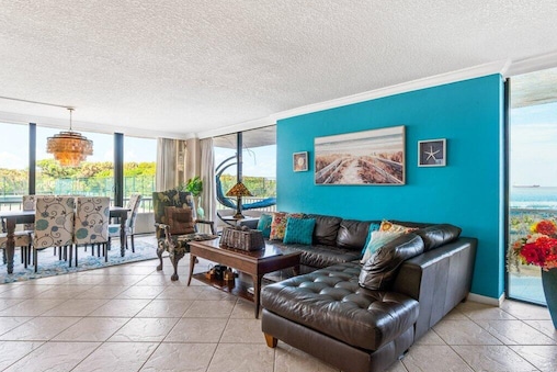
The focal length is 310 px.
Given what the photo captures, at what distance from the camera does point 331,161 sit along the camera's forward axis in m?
4.48

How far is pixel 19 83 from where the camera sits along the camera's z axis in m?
3.89

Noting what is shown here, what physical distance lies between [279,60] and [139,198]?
3864 mm

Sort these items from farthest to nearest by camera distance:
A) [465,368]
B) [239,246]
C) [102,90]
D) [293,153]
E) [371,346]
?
[293,153], [102,90], [239,246], [465,368], [371,346]

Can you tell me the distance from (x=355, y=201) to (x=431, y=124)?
1.38m

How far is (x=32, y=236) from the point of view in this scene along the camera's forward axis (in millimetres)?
4538

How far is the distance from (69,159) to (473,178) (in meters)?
5.50

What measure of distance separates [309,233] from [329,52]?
2235 mm

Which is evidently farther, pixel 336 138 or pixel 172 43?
pixel 336 138

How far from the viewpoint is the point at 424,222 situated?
354cm

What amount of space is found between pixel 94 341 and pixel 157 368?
699 millimetres

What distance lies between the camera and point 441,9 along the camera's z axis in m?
2.07

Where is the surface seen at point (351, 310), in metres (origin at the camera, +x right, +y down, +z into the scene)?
(0.45, 0.75, 1.88)

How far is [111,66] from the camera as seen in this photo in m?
3.25

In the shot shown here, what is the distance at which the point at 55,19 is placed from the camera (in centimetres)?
230

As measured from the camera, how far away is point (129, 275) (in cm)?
413

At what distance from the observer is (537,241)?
2.56 m

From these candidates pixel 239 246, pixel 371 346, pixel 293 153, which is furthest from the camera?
pixel 293 153

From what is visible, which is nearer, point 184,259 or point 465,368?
point 465,368

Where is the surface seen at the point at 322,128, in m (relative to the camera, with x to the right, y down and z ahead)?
(0.69, -0.88, 4.66)

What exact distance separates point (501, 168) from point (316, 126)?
8.18 ft

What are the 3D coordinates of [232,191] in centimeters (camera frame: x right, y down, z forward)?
(-65, 7, 448)
